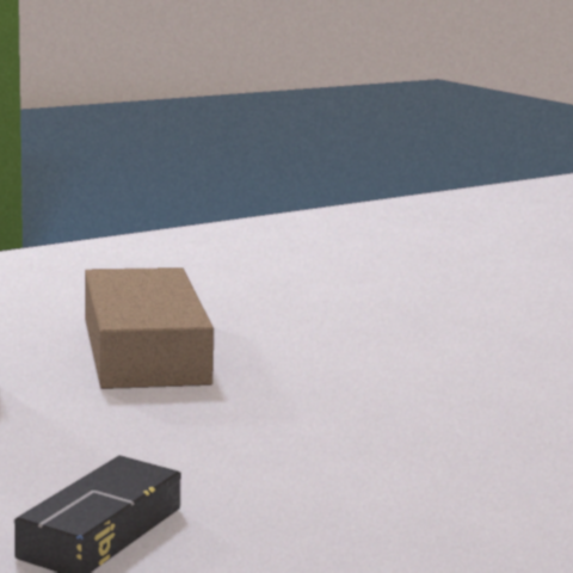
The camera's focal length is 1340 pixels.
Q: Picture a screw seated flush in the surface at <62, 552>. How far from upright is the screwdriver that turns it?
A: 90°
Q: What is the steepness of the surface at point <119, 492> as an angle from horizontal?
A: 0°
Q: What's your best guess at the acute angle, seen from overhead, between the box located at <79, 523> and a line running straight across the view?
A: 63°
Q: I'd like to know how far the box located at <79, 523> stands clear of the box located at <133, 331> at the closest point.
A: 10.7 cm
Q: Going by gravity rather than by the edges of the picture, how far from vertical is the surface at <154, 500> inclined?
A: 0°
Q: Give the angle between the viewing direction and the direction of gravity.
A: 73°
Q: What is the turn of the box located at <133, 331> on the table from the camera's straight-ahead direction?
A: 13°
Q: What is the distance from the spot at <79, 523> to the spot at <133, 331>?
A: 16.6 cm
